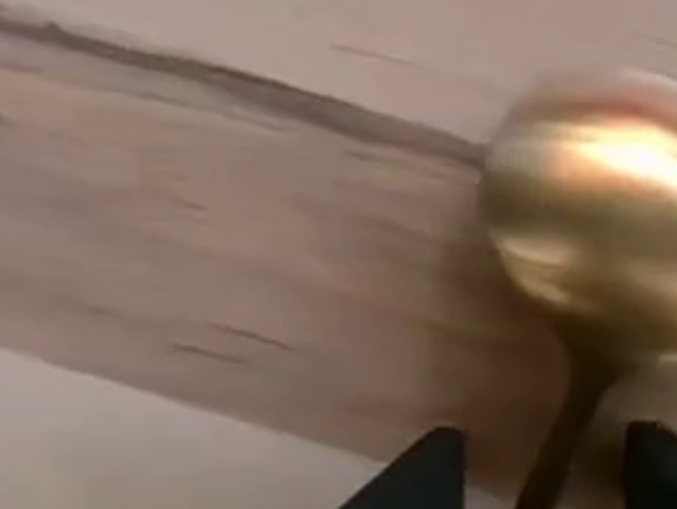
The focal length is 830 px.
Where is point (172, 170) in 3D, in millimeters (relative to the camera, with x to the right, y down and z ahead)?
(-21, -10, 112)

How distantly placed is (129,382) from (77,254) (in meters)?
0.018

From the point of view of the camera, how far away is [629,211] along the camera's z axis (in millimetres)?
87

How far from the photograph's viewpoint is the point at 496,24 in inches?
4.26

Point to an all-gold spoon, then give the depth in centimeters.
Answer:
(639,216), 8.7 centimeters

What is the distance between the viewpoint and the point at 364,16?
110 millimetres

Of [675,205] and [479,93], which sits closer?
[675,205]

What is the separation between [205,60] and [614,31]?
0.174ft

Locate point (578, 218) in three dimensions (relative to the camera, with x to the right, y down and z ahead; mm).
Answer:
(26, -4, 89)

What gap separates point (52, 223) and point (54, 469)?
0.031 metres

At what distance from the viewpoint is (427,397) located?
0.347ft

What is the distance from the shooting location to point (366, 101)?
0.109 meters

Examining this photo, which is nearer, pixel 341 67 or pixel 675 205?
pixel 675 205

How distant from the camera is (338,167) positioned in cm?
10.9

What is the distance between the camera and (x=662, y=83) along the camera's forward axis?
0.103m

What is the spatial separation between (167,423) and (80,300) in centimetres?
1.9

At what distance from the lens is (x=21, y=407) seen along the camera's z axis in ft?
0.366
